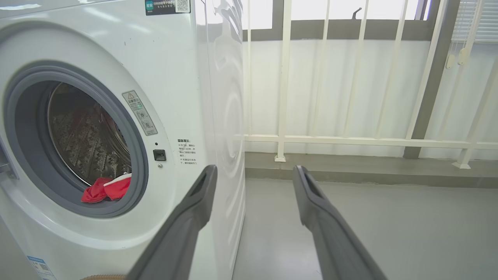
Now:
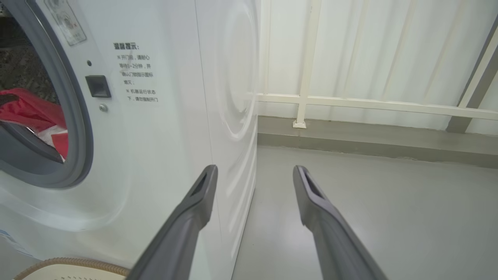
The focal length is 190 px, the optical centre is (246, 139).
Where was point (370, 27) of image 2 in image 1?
[329, 82]
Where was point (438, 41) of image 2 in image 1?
[381, 90]
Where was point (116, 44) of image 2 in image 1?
[178, 139]
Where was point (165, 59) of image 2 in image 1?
[202, 146]
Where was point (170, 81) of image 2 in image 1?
[203, 155]
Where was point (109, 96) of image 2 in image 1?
[165, 160]
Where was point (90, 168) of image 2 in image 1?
[138, 202]
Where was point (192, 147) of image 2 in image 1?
hidden
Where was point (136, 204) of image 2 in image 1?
hidden
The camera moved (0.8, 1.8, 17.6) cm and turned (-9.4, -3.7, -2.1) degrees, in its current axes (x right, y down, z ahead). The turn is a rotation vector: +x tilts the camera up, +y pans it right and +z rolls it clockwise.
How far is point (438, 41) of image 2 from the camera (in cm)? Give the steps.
In image 1: (381, 90)
Lens distortion: too large to triangulate
Depth by eye ≈ 80.2 cm
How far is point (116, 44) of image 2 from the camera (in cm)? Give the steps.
In image 1: (178, 139)
Lens distortion: small
With the camera's turn undone = (178, 139) rotated by (9.4, 3.7, 2.1) degrees = (191, 106)
Parallax in x = 191 - 116 = 75 px
Pixels from centre = 191 - 246 = -55 px
Depth = (focal length * move right - pixels from centre * move ahead) / parallax = (190 * 0.8 - (-55) * 17.6) / 75 = (152 - (-968)) / 75 = 1120 / 75 = 14.9 cm
